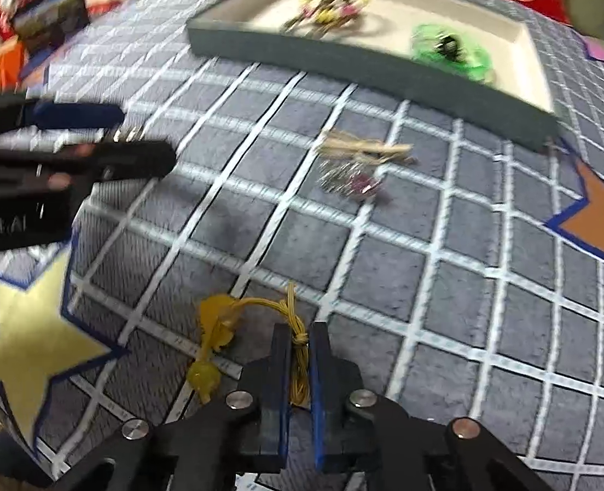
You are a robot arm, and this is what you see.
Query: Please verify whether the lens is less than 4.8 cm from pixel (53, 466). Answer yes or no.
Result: No.
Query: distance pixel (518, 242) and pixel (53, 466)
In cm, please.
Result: Approx. 26.8 cm.
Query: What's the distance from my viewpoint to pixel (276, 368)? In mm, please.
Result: Approx. 89 mm.
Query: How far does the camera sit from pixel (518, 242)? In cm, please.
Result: Approx. 15.6 cm.
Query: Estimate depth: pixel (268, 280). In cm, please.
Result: Approx. 14.9 cm.
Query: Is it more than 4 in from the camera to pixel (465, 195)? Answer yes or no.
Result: Yes.
